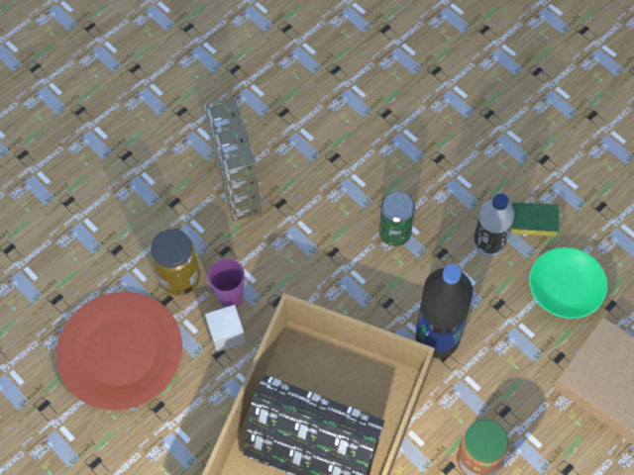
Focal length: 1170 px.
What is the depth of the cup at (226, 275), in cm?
238.8
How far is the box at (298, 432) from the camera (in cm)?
207.9
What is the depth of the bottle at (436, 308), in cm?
211.6
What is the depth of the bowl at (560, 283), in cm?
229.4
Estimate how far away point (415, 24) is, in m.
2.606
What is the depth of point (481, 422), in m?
2.076
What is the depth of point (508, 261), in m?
2.353
